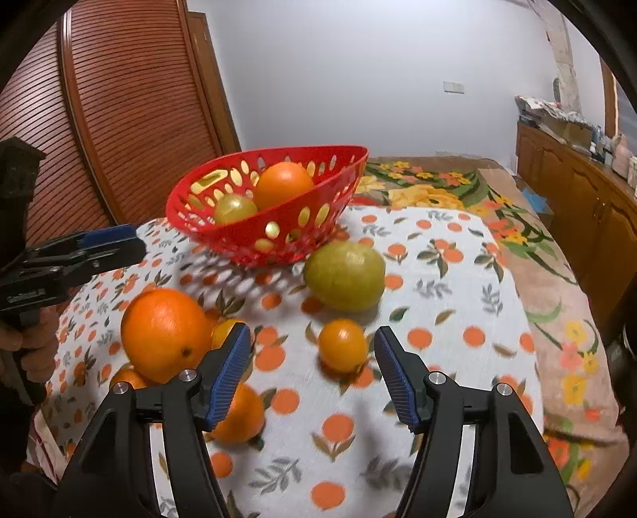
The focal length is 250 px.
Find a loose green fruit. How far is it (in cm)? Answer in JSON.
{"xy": [344, 276], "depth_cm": 18.2}
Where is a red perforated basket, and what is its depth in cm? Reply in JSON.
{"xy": [311, 223], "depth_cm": 20.9}
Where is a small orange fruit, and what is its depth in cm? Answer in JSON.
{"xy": [343, 345], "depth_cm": 15.7}
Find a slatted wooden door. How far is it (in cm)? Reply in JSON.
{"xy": [131, 100], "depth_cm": 62.1}
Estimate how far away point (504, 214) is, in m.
0.713
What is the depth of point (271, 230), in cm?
20.1
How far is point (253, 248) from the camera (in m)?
0.213
